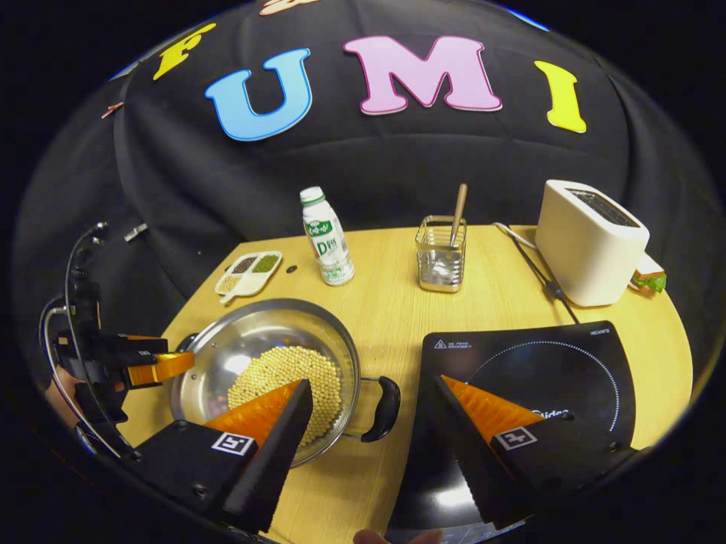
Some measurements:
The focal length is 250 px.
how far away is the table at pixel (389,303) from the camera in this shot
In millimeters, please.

Roughly 403 mm from the viewpoint.

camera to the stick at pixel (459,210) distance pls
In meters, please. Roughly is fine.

Close to 0.38 m.

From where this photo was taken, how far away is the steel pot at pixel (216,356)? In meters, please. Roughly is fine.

Its depth is about 0.29 m.

